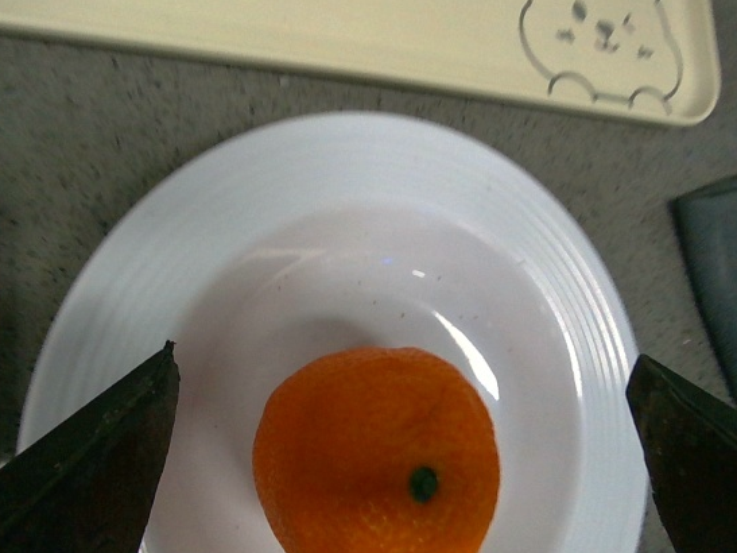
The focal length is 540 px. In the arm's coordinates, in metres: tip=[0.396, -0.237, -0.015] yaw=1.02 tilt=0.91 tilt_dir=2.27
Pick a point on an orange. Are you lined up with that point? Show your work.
Orange: at (376, 467)
Going straight down, the gripper lands at: (320, 394)
Error right in the picture ~ 0.011 m
Error up in the picture ~ -0.018 m
Picture right, in the arm's axes = (cos(yaw), sin(yaw)) = (cos(1.02), sin(1.02)) = (0.523, 0.852)
Picture up, in the arm's axes = (-sin(yaw), cos(yaw)) = (-0.852, 0.523)
Move = error right * picture right + error up * picture up = 0.011 * (0.523, 0.852) + (-0.018) * (-0.852, 0.523) = (0.021, 0.000) m
New position = tip + move = (0.396, -0.237) + (0.021, 0.000) = (0.417, -0.237) m
Length of the move = sqrt(0.021**2 + 0.000**2) = 0.021 m
Lined up (within 0.02 m)? 0.021 >= 0.02, so no
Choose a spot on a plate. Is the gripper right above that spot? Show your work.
Plate: at (565, 294)
Going straight down, the gripper lands at: (320, 394)
Error right in the picture ~ 0.104 m
Error up in the picture ~ 0.044 m
Picture right, in the arm's axes = (cos(yaw), sin(yaw)) = (cos(1.02), sin(1.02)) = (0.523, 0.852)
Picture up, in the arm's axes = (-sin(yaw), cos(yaw)) = (-0.852, 0.523)
Move = error right * picture right + error up * picture up = 0.104 * (0.523, 0.852) + 0.044 * (-0.852, 0.523) = (0.017, 0.112) m
New position = tip + move = (0.396, -0.237) + (0.017, 0.112) = (0.413, -0.125) m
Length of the move = sqrt(0.017**2 + 0.112**2) = 0.113 m
Lined up (within 0.02 m)? 0.113 >= 0.02, so no
